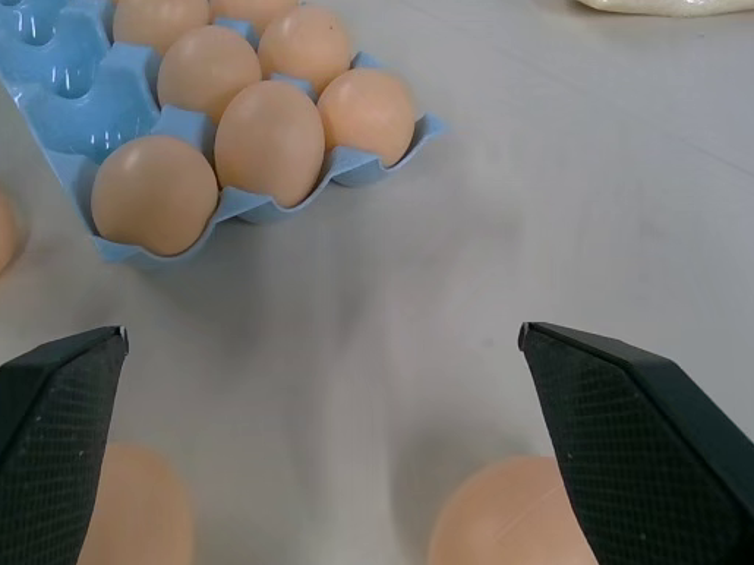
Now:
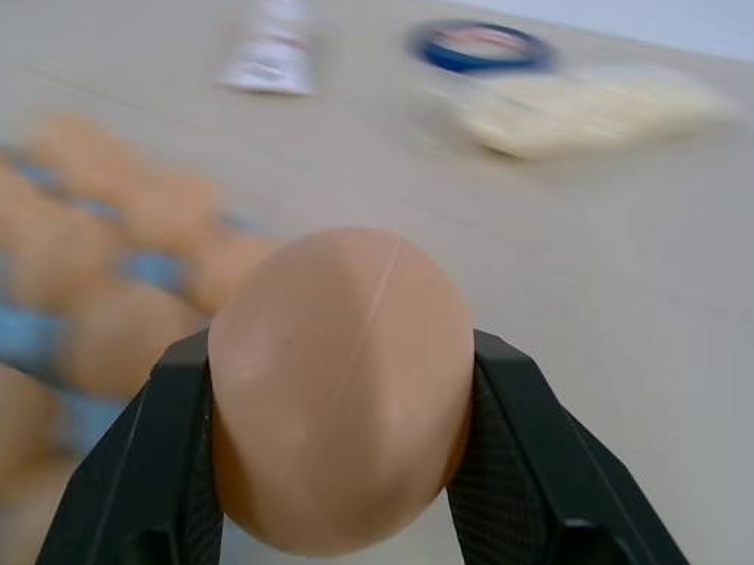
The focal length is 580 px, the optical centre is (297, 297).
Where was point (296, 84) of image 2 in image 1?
out of view
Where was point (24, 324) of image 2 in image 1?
[126, 51]
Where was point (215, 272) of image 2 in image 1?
[286, 36]
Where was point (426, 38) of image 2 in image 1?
out of view
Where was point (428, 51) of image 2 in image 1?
out of view
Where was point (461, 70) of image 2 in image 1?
out of view
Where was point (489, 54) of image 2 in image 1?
out of view
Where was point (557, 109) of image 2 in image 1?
out of view
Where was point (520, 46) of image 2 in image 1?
out of view
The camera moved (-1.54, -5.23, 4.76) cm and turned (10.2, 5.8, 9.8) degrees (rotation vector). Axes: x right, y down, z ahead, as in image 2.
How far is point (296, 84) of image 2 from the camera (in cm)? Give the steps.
Match in image 1: out of view, so can't triangulate
Depth ≈ 43.0 cm
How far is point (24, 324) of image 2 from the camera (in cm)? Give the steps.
Match in image 1: (126, 51)
Lens distortion: small
Without the rotation = (126, 51) rotated by (-10.2, -5.8, -9.8) degrees = (40, 195)
Parallax in y = 195 − 324 = -129 px
Pixels from centre = 195 − 297 = -102 px
Depth = (focal length × move down − pixels from centre × move ahead) ÷ parallax = (580 × (-5.23) − (-102) × 4.76) ÷ (-129) = (-3033.4 − (-485.52)) ÷ (-129) = -2547.88 ÷ (-129) = 19.8 cm
